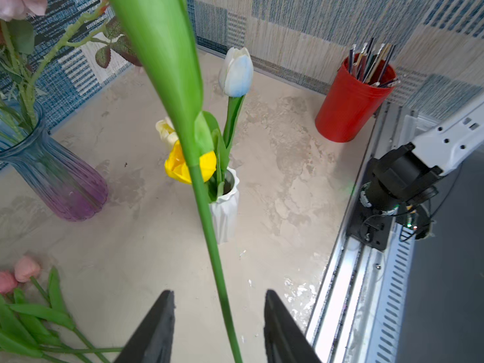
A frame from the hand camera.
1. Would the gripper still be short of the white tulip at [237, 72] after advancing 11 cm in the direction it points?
Yes.
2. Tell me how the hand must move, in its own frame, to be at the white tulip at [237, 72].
It's 15 mm to the right, 75 mm up and 172 mm forward in the gripper's frame.
